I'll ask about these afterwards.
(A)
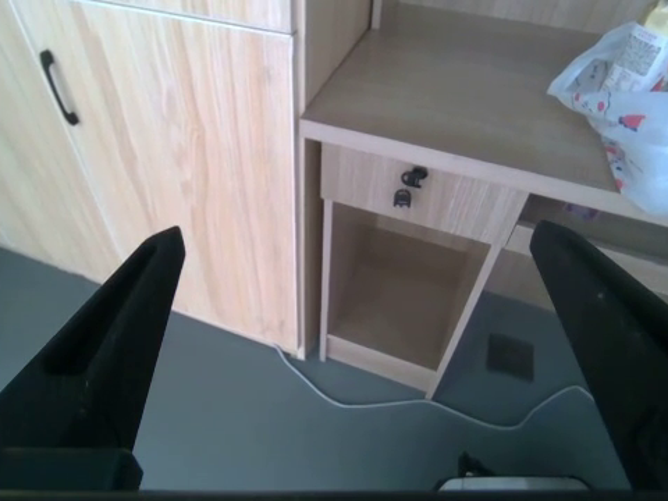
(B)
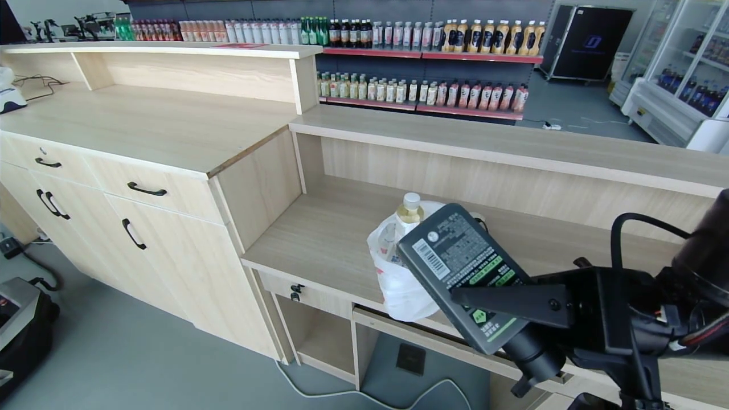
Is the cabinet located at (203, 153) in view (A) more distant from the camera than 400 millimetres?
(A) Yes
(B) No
A
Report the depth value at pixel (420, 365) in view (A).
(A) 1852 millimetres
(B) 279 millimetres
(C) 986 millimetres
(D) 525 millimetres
C
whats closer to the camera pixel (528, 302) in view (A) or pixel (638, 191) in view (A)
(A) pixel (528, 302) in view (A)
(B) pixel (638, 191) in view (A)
B
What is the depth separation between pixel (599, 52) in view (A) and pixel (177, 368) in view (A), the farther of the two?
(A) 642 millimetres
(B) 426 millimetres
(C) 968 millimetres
B
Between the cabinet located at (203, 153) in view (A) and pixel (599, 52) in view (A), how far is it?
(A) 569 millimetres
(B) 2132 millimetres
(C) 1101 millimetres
A
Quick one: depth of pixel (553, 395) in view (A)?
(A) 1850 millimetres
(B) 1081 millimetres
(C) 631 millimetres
B
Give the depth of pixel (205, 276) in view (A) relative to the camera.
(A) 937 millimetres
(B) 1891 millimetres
A
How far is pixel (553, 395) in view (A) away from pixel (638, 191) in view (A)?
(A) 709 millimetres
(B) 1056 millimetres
A
